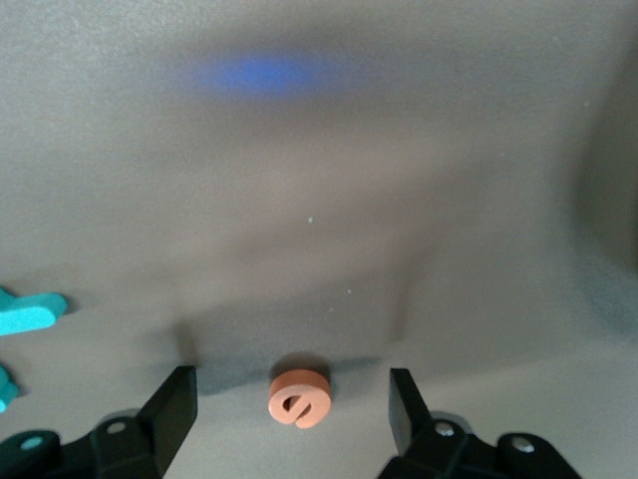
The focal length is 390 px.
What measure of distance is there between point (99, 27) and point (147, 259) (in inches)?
2.67

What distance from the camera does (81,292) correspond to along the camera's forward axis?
13.2 cm

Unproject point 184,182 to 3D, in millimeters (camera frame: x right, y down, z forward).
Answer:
(-41, -18, 117)

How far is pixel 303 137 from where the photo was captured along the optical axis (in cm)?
11.3

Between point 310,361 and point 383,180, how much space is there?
7.9cm

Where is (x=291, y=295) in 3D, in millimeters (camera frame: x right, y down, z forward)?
(-11, 20, 139)

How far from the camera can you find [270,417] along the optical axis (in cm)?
16.9

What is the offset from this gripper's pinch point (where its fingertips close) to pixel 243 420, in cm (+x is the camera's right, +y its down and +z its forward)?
(-2.3, 1.9, 0.4)

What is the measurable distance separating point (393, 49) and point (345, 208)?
48mm

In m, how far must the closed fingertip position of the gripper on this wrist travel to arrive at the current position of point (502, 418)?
0.10

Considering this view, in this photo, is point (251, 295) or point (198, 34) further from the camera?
point (251, 295)

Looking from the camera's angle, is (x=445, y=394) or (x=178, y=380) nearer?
(x=178, y=380)

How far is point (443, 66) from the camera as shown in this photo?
10.8 centimetres

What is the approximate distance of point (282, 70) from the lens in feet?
0.34

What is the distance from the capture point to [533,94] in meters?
0.11

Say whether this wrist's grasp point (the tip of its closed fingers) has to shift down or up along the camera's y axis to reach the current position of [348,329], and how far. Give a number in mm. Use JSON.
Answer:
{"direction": "up", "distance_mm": 26}

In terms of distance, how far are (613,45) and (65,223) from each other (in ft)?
0.56

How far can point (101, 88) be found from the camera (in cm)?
10.3

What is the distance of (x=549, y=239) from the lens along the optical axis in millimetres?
137

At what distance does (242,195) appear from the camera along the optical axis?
120 mm

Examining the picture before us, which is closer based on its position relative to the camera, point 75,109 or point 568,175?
point 75,109

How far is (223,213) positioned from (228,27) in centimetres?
5.2

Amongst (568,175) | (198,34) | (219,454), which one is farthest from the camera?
(219,454)

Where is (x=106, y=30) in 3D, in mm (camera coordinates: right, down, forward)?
(-55, -53, 97)

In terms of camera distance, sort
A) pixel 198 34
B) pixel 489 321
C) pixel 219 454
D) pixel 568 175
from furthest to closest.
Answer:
pixel 219 454, pixel 489 321, pixel 568 175, pixel 198 34

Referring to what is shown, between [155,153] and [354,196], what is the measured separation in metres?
0.06

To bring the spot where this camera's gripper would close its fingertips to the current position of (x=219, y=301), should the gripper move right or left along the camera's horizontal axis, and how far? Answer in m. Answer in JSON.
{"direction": "left", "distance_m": 0.026}
